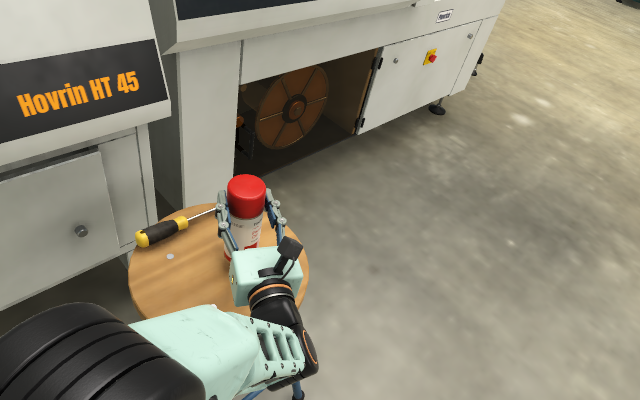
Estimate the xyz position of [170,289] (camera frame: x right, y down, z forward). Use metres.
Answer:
(-0.269, 0.161, 0.772)

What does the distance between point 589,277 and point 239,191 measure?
1.784 m

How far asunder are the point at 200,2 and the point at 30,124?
0.425 metres

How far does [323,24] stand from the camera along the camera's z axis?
1379mm

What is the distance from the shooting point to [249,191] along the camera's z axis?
27.66 inches

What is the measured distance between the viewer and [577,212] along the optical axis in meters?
2.196

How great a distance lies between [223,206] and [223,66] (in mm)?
638

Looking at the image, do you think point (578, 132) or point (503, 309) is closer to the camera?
point (503, 309)

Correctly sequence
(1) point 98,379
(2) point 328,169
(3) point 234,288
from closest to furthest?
1. (1) point 98,379
2. (3) point 234,288
3. (2) point 328,169

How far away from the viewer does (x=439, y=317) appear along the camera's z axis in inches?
61.77

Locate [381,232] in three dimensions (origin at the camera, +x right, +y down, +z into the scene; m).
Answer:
(0.262, 0.138, 1.831)

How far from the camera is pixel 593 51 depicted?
414.8 cm

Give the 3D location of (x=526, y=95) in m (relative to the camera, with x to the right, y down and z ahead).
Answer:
(1.500, -0.759, 3.121)

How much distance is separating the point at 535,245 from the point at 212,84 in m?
1.575

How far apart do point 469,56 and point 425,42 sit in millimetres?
565

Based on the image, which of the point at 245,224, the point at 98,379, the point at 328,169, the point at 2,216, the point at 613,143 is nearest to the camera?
the point at 98,379

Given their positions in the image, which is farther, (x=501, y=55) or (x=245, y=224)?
(x=501, y=55)

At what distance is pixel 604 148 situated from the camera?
2752mm

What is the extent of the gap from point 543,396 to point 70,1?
1.668 metres

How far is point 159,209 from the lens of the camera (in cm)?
169.5

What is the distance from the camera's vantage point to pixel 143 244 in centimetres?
80.9

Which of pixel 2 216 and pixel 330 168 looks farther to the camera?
pixel 330 168

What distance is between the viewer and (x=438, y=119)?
8.619 ft
